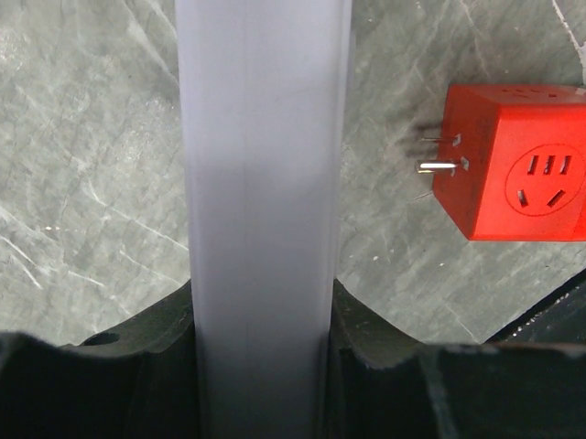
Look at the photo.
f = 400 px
How much distance separates the camera from the surface at (239, 277)?
It's roughly 8.0 cm from the lens.

Not the pixel distance, the real one: how far is the white power strip near (264, 137) from the surface at (549, 21)?
That's roughly 19.7 cm.

I'd like the distance from the camera to the white power strip near (264, 137).
7.1 cm.

Measure the straight-line distance from the surface at (28, 376) to the surface at (110, 117).
It's about 17.2 cm.

